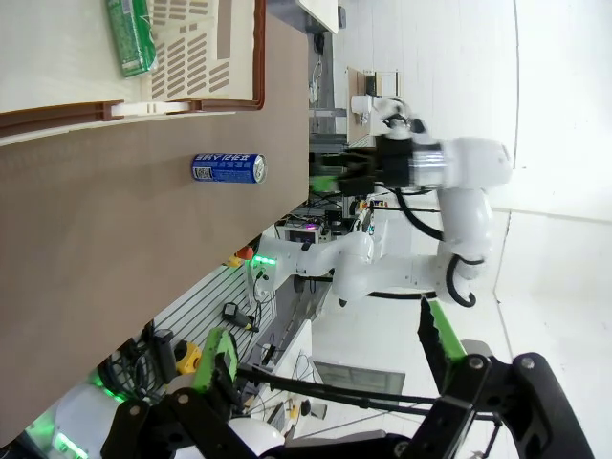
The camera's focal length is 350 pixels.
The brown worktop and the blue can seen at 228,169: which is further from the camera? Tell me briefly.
I'd go with the blue can.
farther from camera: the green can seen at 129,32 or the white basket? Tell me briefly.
The green can lies farther out.
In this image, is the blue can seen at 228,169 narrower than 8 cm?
Yes
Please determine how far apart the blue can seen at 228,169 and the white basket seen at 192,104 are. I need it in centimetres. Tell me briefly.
My estimate is 31 cm.
